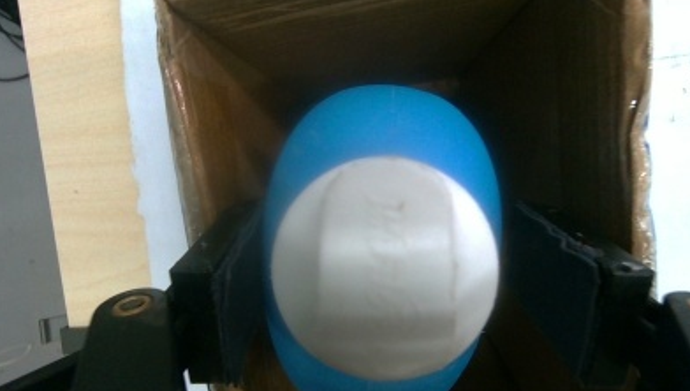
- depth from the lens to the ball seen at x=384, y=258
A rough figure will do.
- 0.07 m
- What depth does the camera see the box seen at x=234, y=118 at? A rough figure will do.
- 0.11 m
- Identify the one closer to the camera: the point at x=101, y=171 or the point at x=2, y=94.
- the point at x=101, y=171
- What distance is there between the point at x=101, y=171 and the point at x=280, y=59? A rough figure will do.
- 0.22 m
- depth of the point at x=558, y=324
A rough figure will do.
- 0.08 m
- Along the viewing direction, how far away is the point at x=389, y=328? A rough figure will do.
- 0.07 m
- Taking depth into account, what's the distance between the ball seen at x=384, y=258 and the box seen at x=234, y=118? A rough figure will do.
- 0.07 m
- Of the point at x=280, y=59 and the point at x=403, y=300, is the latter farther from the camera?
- no
